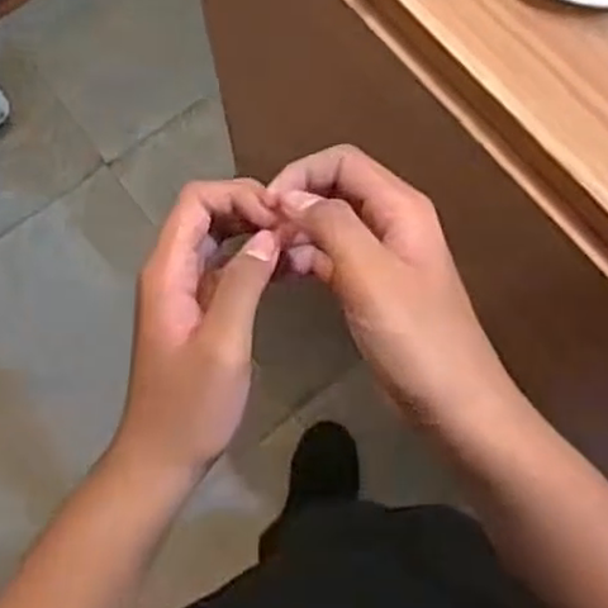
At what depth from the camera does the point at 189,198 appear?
38.8cm

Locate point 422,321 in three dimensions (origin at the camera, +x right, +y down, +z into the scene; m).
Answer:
(0.048, 0.005, 0.341)

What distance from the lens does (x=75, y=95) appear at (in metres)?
1.57

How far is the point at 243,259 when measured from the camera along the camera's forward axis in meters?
0.38

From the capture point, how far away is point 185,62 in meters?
1.58

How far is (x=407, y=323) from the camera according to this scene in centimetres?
33.8

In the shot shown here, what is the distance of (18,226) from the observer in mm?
1604

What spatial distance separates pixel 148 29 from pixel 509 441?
1.45 m

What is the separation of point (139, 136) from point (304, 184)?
4.234ft

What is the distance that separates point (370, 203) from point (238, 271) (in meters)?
0.07

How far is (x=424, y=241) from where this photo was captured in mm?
363

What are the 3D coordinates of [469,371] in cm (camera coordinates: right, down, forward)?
(6.9, 2.6, 35.3)

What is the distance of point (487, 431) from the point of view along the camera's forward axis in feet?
1.15

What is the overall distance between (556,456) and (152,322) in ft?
0.61

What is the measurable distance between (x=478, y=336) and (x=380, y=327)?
51 millimetres

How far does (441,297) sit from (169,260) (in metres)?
0.13

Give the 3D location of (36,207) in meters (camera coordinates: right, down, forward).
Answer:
(-0.535, -0.196, 1.598)

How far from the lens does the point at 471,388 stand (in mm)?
350
